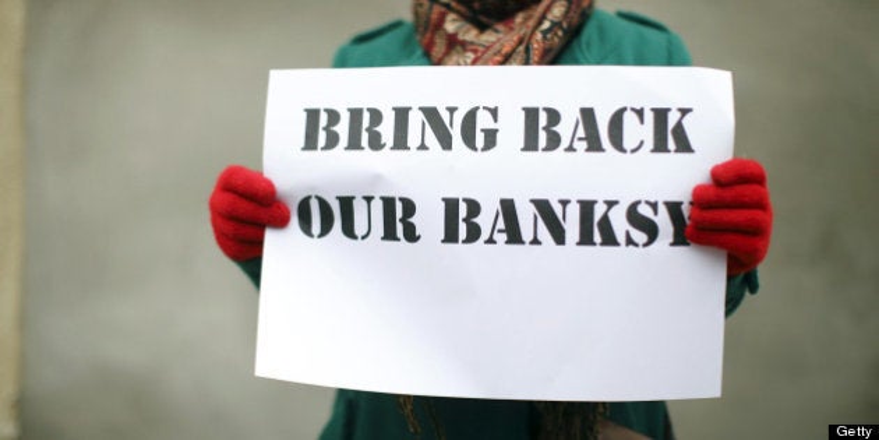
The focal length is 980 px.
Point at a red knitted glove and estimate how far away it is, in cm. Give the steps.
Pixel: (733, 214)
Opposite edges: (731, 159), (735, 274)
Size in the image = √((735 − 731)² + (274 − 159)²) = 115 px
Physical size ≈ 10.0 cm
Depth = focal length × physical size / size in the image = 980 × 10.0 / 115 = 85.2 cm
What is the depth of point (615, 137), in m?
0.90
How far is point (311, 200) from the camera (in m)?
0.93
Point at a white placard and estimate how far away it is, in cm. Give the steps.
Pixel: (494, 231)
Opposite edges: (268, 231), (720, 252)
Size in the image = √((720 − 268)² + (252 − 231)²) = 452 px
Physical size ≈ 41.7 cm
Depth = focal length × physical size / size in the image = 980 × 41.7 / 452 = 90.4 cm
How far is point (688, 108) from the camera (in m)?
0.89
